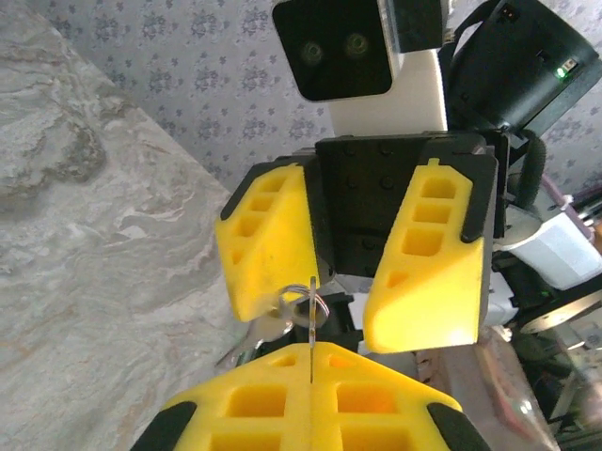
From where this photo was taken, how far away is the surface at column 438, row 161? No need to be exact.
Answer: In camera coordinates, the surface at column 438, row 161 has a depth of 5 inches.
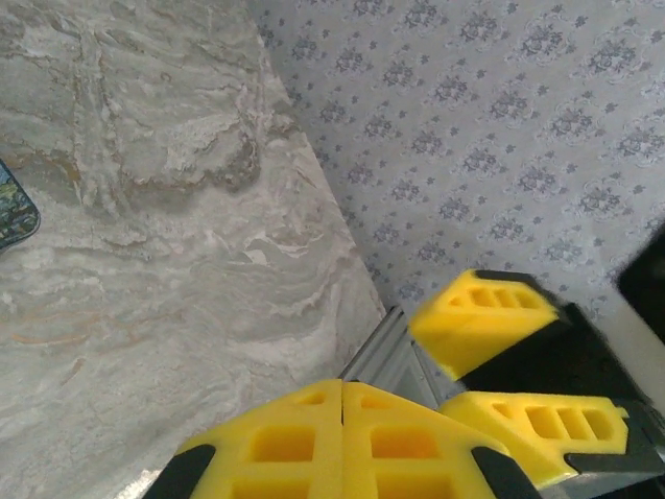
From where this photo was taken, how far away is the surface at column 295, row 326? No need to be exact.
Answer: In camera coordinates, the surface at column 295, row 326 has a depth of 21 inches.
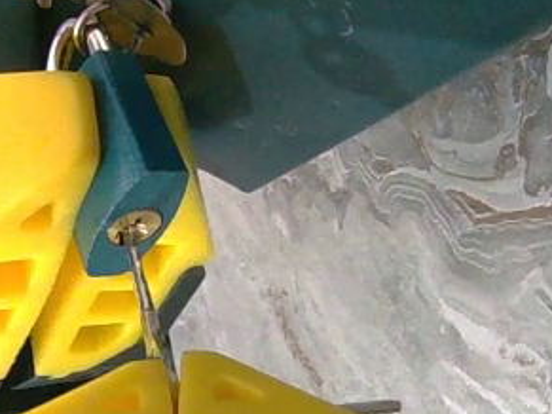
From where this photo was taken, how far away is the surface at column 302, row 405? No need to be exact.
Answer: In camera coordinates, the surface at column 302, row 405 has a depth of 3 inches.
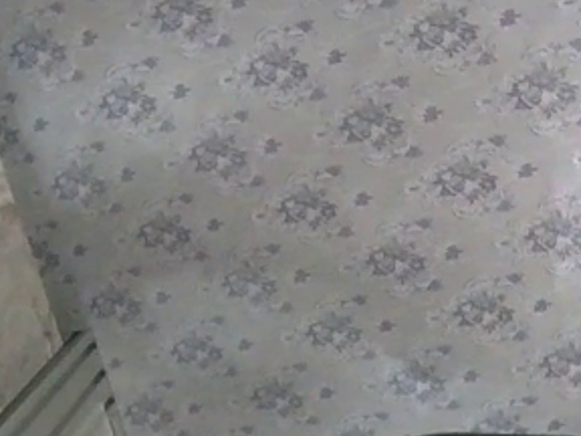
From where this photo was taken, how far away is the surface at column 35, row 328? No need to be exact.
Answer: In camera coordinates, the surface at column 35, row 328 has a depth of 25 inches.
